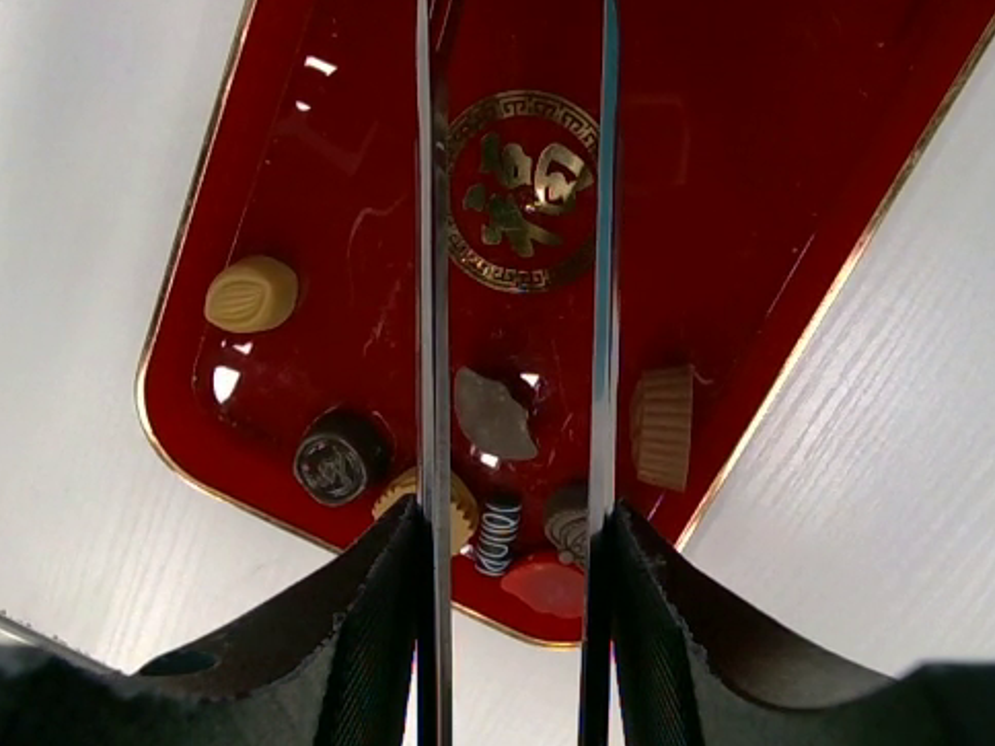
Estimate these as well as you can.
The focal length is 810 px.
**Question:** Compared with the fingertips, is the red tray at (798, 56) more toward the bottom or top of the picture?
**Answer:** top

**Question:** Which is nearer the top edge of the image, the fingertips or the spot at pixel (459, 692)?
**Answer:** the fingertips

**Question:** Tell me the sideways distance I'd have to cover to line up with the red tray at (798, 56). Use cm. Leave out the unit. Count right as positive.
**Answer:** 7.2

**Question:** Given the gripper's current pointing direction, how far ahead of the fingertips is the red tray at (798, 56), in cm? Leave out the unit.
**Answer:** 12.3

